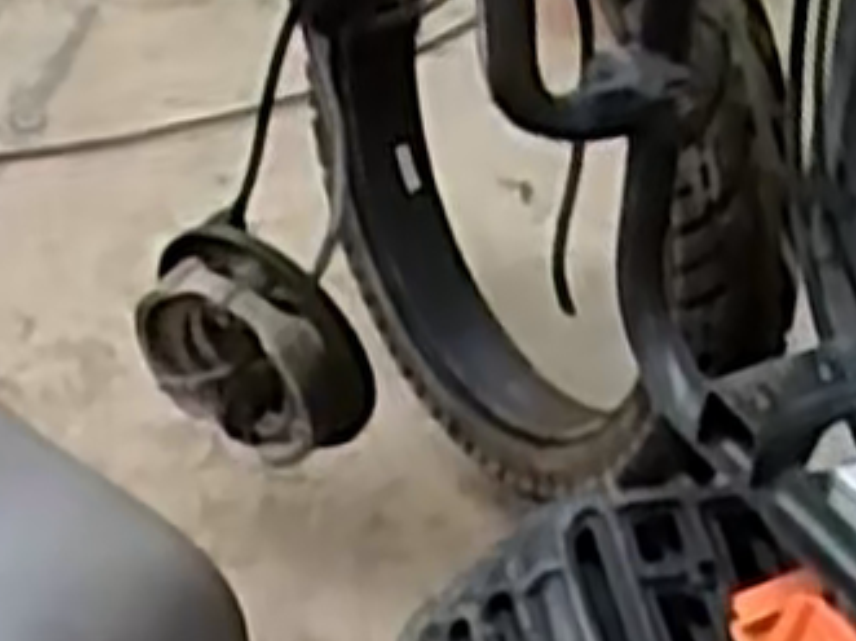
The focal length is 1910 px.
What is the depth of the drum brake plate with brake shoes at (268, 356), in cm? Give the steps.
Edges: (154, 280), (370, 420)
Physical size ≈ 12.1 cm
Size in the image = √((370 − 154)² + (420 − 280)²) = 257 px
Distance from the camera = focal length × physical size / size in the image = 1910 × 12.1 / 257 = 89.9 cm
